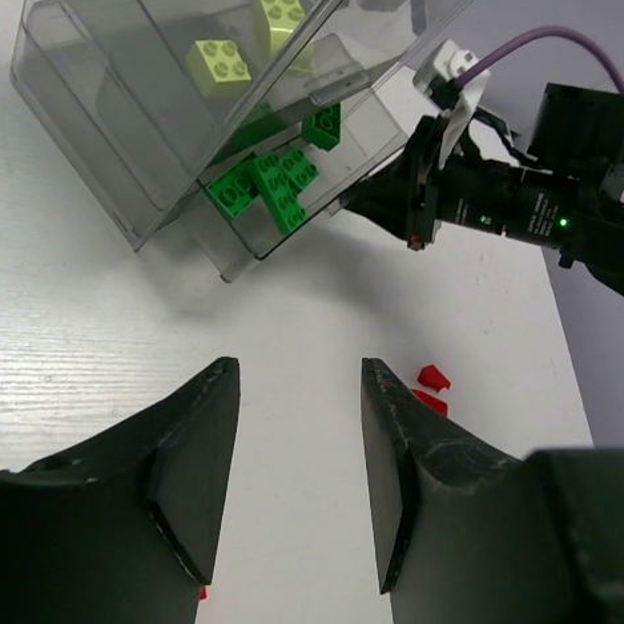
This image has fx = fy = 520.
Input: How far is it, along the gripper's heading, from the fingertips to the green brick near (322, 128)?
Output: about 33.4 centimetres
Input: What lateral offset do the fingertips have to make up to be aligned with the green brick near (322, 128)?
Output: 0.7 centimetres to the right
